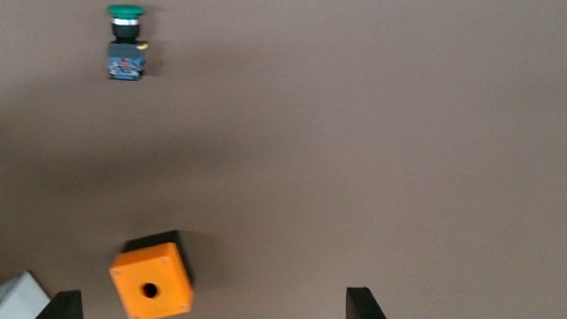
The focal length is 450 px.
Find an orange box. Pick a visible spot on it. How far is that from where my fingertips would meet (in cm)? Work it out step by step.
Where the fingertips would meet: pixel (215, 296), depth: about 16.4 cm
Orange box: pixel (153, 281), depth: about 52.1 cm
Ahead = object depth - fingertip depth = 52.1 - 16.4 = 35.7 cm
Right of the fingertips: about -9.6 cm
Down from the fingertips: about 11.3 cm
Distance = sqrt(ahead^2 + right^2 + down^2) = sqrt(35.7^2 + (-9.6)^2 + 11.3^2) = 38.7 cm
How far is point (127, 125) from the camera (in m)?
0.533
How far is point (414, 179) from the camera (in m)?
0.542
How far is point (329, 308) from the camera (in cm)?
59.9
